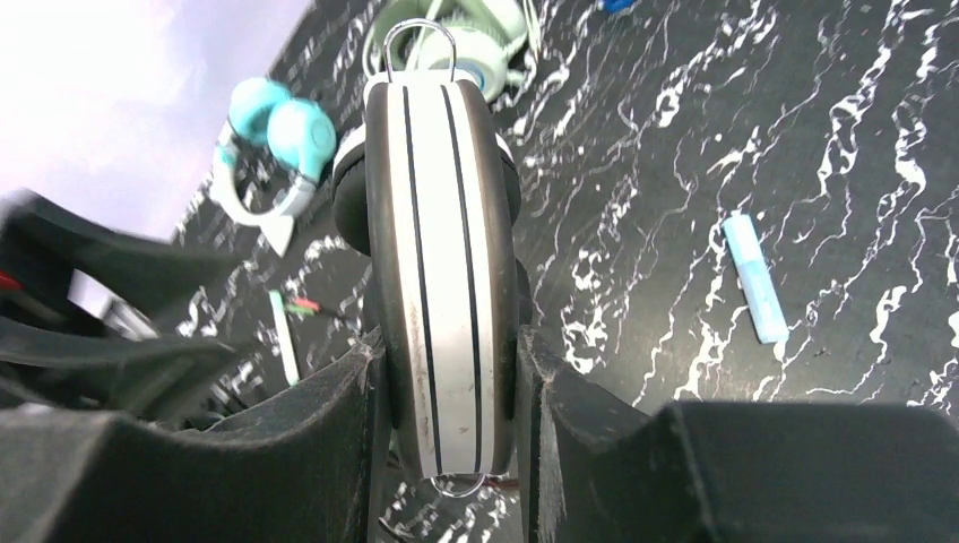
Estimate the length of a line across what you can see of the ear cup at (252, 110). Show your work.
Actual span: about 8.1 cm
Endpoints: (239, 135), (269, 80)
Apparent span = sqrt((269 - 239)^2 + (135 - 80)^2) = 63 px
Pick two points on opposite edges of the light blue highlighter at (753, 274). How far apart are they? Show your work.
Actual span: about 12.6 cm
Endpoints: (732, 212), (776, 342)
Apparent span = sqrt((776 - 732)^2 + (342 - 212)^2) = 137 px
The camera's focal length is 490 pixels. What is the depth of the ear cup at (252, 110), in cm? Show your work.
Depth = focal length * actual span / apparent span = 490 * 8.1 / 63 = 63.0 cm
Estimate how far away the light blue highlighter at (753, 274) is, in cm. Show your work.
Depth = focal length * actual span / apparent span = 490 * 12.6 / 137 = 45.1 cm
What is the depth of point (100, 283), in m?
0.30
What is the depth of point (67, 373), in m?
0.22
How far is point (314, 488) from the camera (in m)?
0.07
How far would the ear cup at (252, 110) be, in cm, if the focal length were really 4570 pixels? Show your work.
Depth = focal length * actual span / apparent span = 4570 * 8.1 / 63 = 587.6 cm
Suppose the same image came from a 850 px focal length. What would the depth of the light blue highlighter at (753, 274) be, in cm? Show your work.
Depth = focal length * actual span / apparent span = 850 * 12.6 / 137 = 78.2 cm
